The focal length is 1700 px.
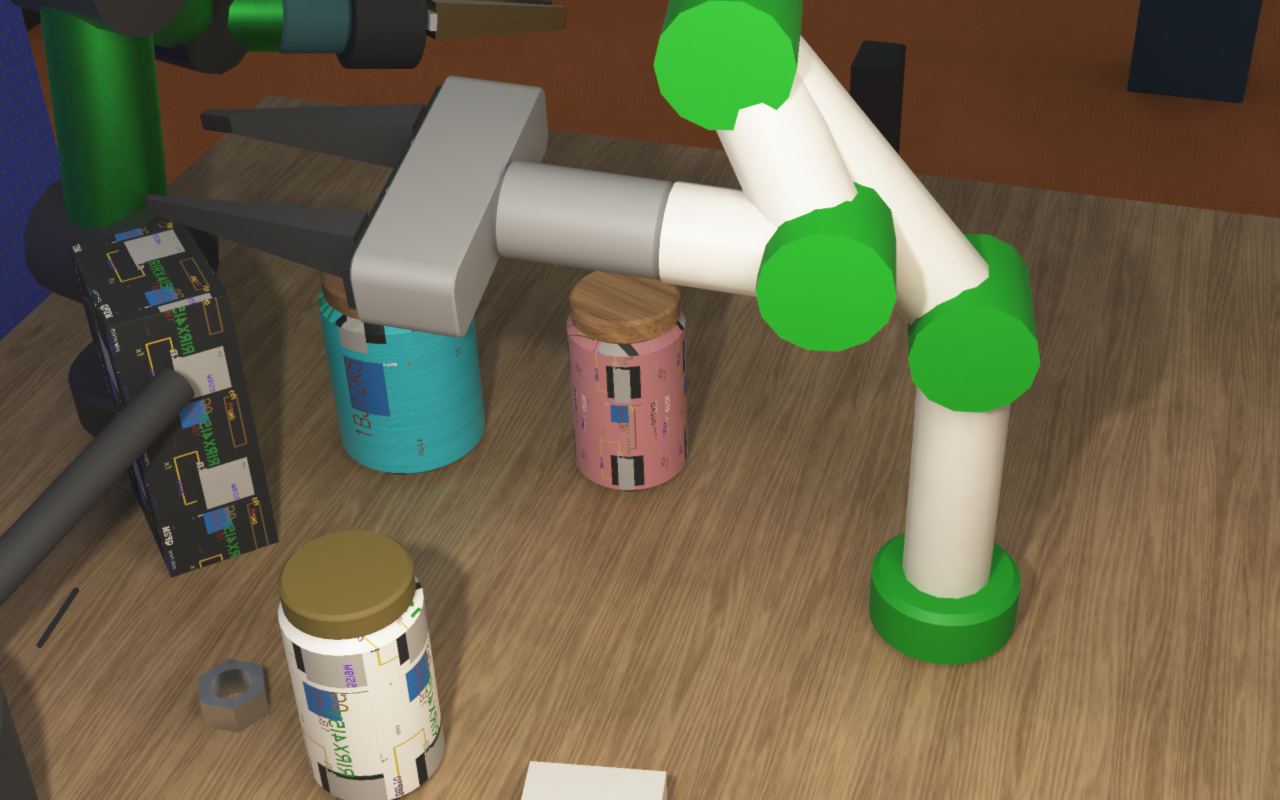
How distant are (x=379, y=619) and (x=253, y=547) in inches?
9.47

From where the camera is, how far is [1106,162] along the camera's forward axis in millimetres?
2985

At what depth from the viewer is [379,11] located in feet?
4.099

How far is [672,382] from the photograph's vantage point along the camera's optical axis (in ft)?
3.148

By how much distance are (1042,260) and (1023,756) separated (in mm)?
464

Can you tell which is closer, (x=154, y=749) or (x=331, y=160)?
(x=154, y=749)

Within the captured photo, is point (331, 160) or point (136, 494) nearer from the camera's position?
point (136, 494)

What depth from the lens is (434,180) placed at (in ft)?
2.453

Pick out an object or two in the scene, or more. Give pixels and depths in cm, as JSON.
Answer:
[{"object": "box", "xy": [192, 336], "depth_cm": 87.5}]

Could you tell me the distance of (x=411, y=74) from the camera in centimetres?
336.1

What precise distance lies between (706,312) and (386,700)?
17.90 inches

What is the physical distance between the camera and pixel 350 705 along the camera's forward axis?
0.769 meters

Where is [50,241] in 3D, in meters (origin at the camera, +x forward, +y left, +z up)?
(0.994, 0.345, 0.093)

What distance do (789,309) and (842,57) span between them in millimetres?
2741

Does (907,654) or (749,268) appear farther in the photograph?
(907,654)

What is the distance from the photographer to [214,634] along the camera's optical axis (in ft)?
2.994

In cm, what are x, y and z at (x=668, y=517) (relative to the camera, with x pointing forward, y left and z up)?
(97.9, -1.6, -6.8)

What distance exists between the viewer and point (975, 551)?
33.50 inches
